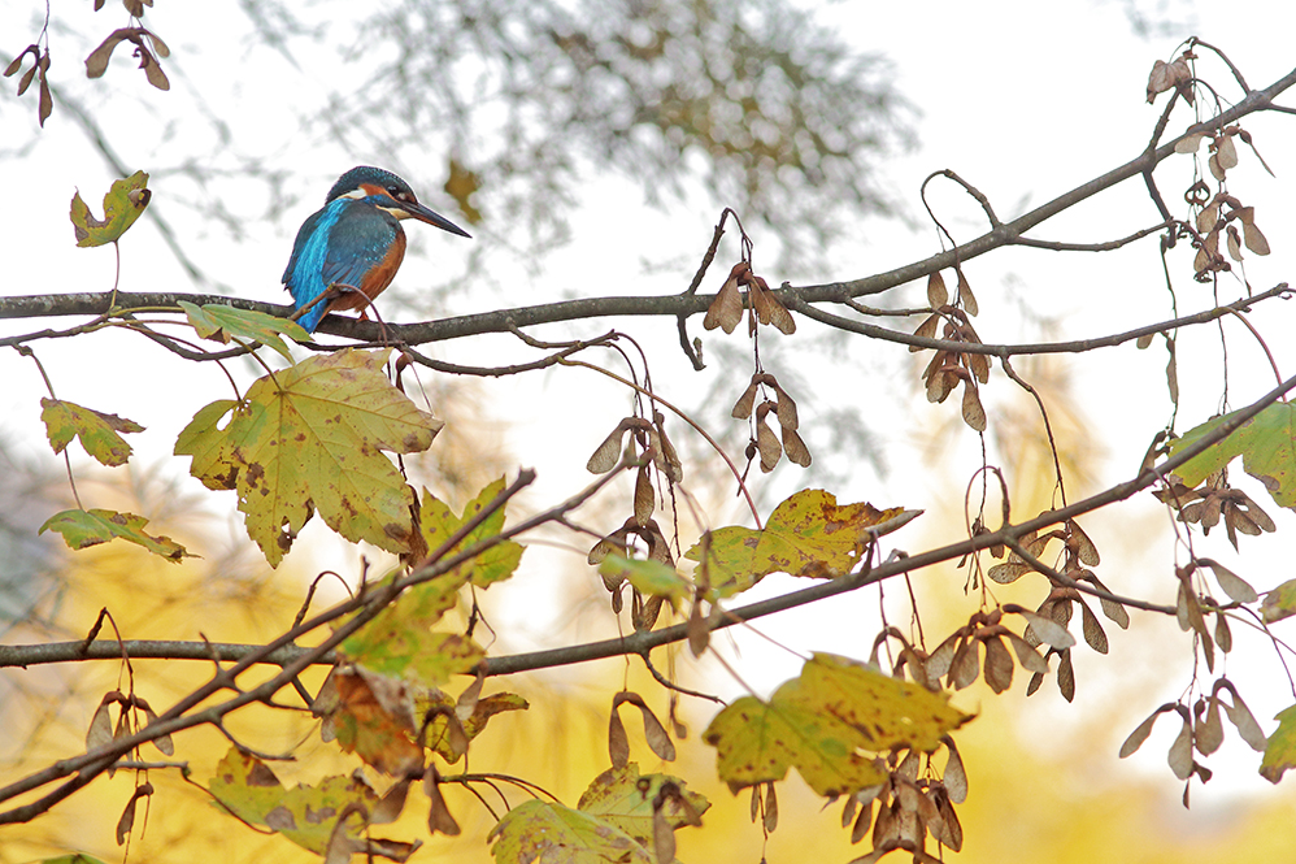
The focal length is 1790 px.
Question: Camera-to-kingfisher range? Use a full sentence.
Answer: Looking through the camera, the kingfisher is about 1.216 meters away.

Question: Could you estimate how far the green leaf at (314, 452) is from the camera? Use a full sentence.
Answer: The image puts the green leaf at (314, 452) at a depth of 0.887 meters.

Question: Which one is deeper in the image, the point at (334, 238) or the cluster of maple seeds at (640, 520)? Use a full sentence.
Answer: When the cluster of maple seeds at (640, 520) and the point at (334, 238) are compared by camera distance, the farther is the point at (334, 238).

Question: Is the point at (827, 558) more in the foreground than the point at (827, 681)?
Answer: no

